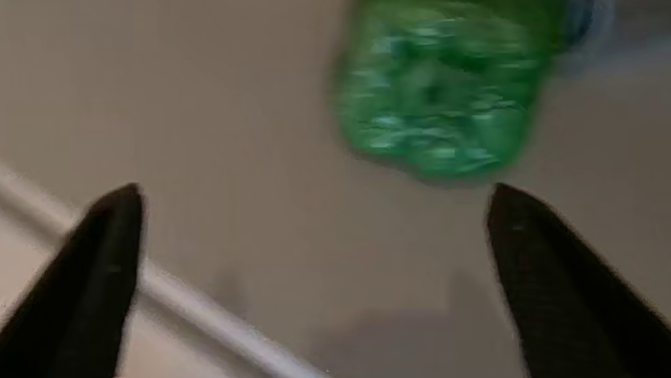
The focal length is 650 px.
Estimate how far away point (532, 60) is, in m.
0.214
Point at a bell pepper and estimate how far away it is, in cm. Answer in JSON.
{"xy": [443, 63], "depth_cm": 21.7}
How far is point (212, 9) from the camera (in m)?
0.289
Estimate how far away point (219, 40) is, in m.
0.277
